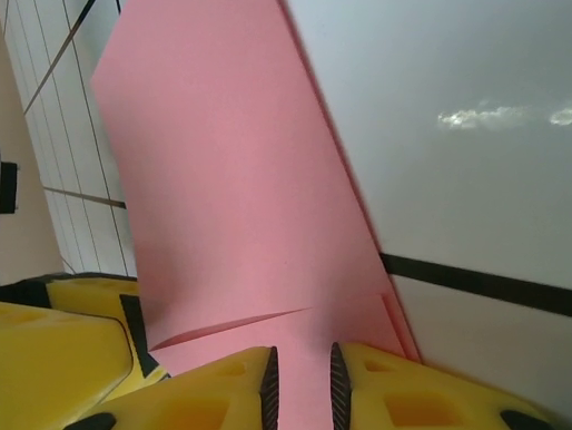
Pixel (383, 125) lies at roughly 8cm from the camera.
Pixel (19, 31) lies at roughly 44cm from the camera.
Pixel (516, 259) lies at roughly 6cm from the camera.
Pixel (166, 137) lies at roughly 14cm from the camera.
